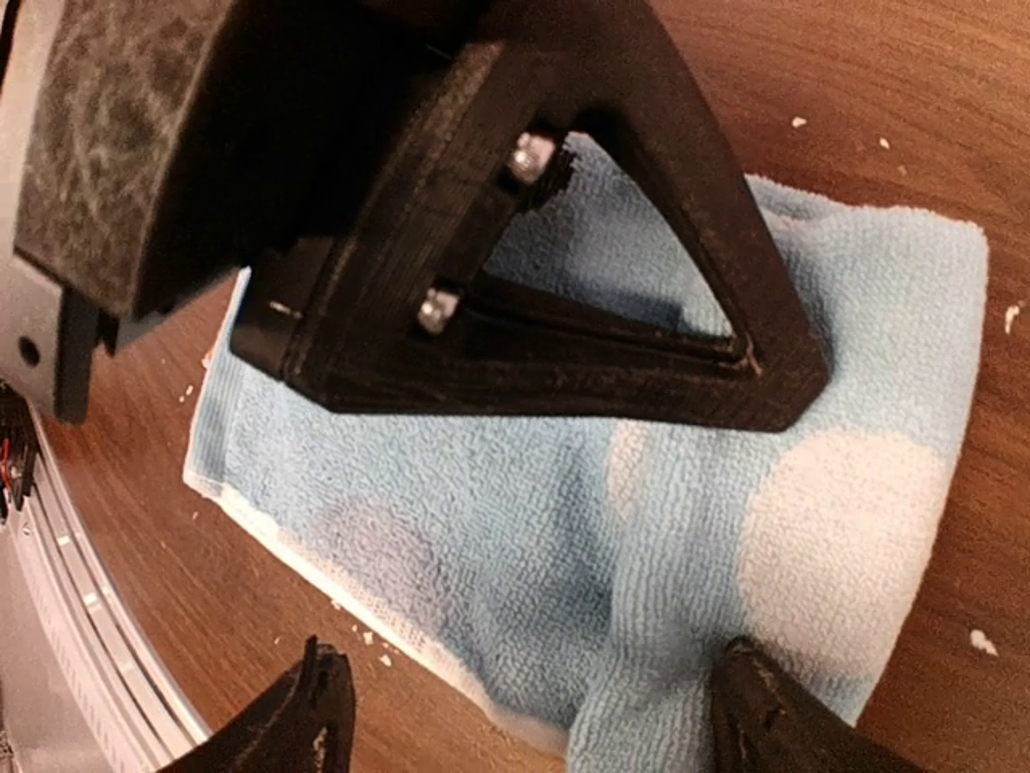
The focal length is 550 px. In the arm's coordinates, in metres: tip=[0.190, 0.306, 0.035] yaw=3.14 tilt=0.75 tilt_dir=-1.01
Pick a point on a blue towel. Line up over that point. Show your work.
Blue towel: pixel (564, 564)
Where the gripper would land: (552, 661)
Offset right in the image ≈ 0.002 m
Offset up in the image ≈ 0.021 m
Image right, in the arm's axes = (cos(yaw), sin(yaw)) = (cos(3.14), sin(3.14)) = (-1.000, 0.002)
Image up, in the arm's axes = (-sin(yaw), cos(yaw)) = (-0.002, -1.000)
Move = offset right * image right + offset up * image up = 0.002 * (-1.000, 0.002) + 0.021 * (-0.002, -1.000) = (-0.002, -0.021) m
Target = tip + move = (0.190, 0.306) + (-0.002, -0.021) = (0.188, 0.285) m
Length of the move = sqrt((-0.002)^2 + (-0.021)^2) = 0.021 m
Lined up before moving (within 0.02 m)? 0.021 >= 0.02, so no
